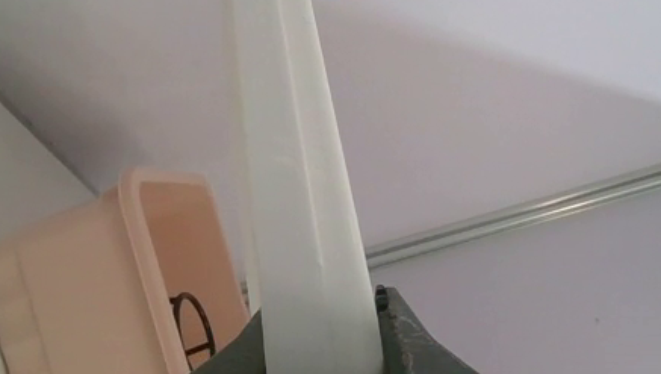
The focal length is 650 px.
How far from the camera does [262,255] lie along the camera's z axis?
0.357ft

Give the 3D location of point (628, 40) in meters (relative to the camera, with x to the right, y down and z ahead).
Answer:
(0.343, -0.168, 0.747)

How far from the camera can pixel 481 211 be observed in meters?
1.012

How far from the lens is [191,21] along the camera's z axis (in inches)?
23.75

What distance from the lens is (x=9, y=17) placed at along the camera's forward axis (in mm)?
563

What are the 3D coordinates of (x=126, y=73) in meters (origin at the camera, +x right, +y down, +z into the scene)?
(-0.198, -0.109, 0.641)

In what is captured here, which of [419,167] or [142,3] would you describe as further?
[419,167]

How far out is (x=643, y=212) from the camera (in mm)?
992

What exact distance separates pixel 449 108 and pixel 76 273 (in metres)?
0.480

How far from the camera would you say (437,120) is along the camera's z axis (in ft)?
2.624

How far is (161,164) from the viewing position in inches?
30.05

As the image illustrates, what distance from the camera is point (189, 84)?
66.7 centimetres

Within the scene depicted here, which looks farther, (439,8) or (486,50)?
(486,50)

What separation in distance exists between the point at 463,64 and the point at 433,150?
153mm

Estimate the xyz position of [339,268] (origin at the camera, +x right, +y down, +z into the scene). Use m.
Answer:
(0.002, 0.014, 0.109)

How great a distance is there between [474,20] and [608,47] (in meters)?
0.189

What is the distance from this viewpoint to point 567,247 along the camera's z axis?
0.990m

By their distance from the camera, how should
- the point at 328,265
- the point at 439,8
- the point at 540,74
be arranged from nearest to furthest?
the point at 328,265, the point at 439,8, the point at 540,74

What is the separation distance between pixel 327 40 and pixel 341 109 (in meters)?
0.112

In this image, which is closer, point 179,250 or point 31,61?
point 31,61

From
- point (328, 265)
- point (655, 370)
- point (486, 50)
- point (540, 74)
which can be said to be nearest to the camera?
point (328, 265)

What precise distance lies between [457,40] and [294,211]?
0.617 m

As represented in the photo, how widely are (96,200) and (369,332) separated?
409 millimetres
